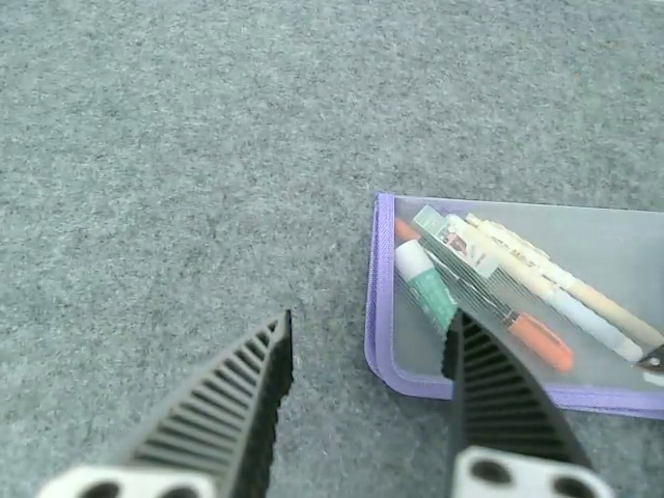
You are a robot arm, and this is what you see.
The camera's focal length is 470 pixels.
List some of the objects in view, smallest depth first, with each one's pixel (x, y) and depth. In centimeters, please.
- orange pen: [535, 335], 29.0 cm
- green glue stick: [413, 264], 29.1 cm
- beige pen: [590, 297], 30.3 cm
- clear purple pencil case: [617, 253], 31.7 cm

